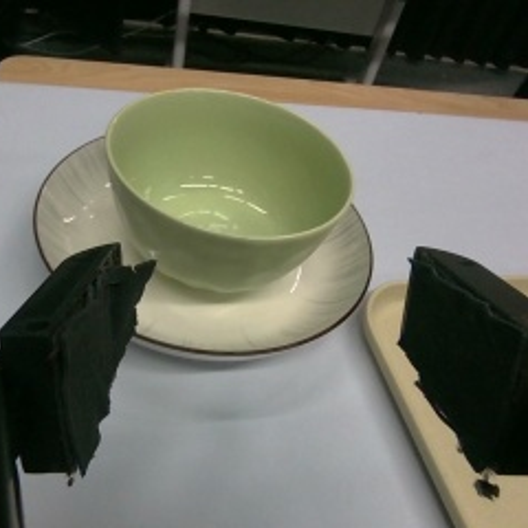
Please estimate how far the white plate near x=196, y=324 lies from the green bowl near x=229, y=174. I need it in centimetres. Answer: approximately 10.0 cm
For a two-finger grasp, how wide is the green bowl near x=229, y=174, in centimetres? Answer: approximately 11.3 cm
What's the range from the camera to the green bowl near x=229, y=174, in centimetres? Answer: approximately 29.0 cm
